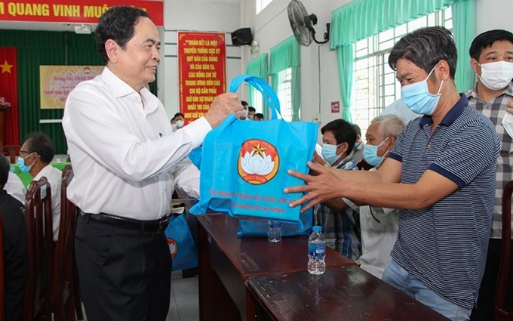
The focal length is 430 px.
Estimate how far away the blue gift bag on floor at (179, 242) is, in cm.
227.1
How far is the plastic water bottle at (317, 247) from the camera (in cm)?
144.0
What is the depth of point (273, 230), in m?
1.795
